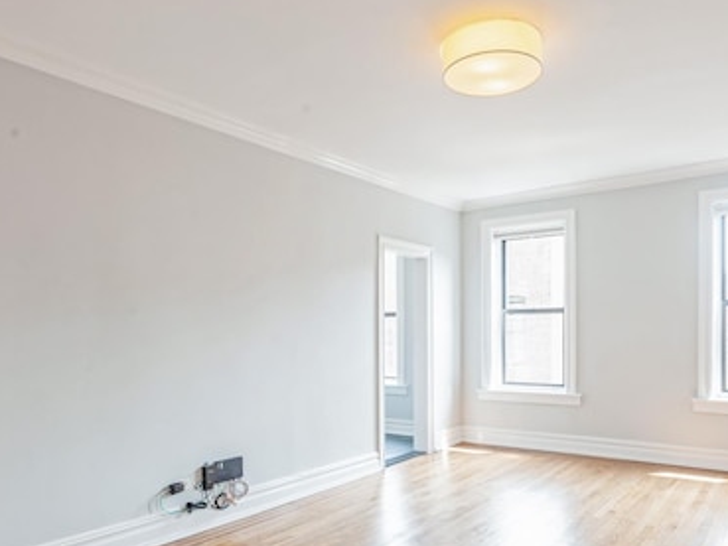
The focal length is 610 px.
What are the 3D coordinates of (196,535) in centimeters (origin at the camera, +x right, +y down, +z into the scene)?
(-104, 165, 372)

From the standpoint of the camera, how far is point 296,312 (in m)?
4.62

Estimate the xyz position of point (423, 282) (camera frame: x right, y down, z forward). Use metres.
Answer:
(0.63, 0.12, 6.28)

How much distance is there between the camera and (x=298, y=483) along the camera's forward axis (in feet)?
14.7

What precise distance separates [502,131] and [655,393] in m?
2.89

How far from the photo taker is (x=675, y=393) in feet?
17.2

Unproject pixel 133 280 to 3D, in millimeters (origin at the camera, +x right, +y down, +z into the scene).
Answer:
(-1312, 61, 3603)

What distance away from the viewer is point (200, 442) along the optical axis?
3.86m

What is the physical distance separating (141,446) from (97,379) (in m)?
0.48

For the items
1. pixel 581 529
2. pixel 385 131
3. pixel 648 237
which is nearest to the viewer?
pixel 581 529

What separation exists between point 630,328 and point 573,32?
345 cm

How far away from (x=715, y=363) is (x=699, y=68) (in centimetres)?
293

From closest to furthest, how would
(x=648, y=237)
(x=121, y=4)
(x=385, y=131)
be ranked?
(x=121, y=4) → (x=385, y=131) → (x=648, y=237)

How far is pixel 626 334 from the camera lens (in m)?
5.56

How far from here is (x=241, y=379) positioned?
4154 millimetres

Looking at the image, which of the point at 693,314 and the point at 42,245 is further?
the point at 693,314

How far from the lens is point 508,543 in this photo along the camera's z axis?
3397 millimetres

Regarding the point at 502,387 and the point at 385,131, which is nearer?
the point at 385,131

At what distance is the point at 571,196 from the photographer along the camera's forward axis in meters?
6.00

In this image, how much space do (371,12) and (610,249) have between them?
3.82 m

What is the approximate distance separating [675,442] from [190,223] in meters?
4.51

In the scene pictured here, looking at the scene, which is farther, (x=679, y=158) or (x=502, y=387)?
(x=502, y=387)

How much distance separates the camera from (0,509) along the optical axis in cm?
295
